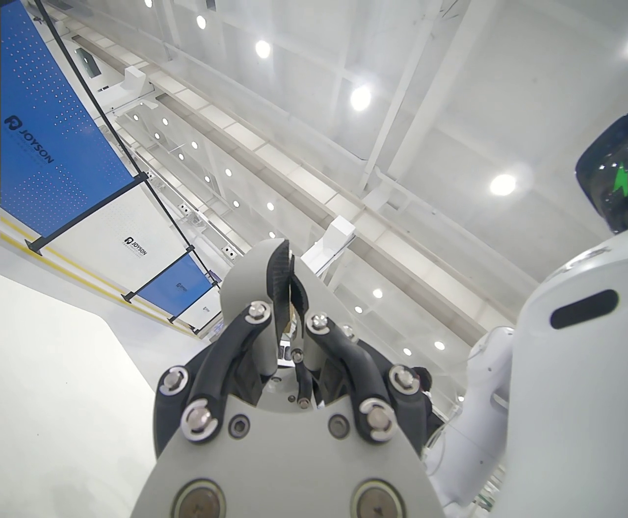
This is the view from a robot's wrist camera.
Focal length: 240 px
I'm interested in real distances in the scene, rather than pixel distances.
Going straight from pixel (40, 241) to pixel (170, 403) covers 8.4 ft.
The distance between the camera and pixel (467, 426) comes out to 1.2 ft.
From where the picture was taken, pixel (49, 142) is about 4.5 ft away.
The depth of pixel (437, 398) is 20.5 ft.
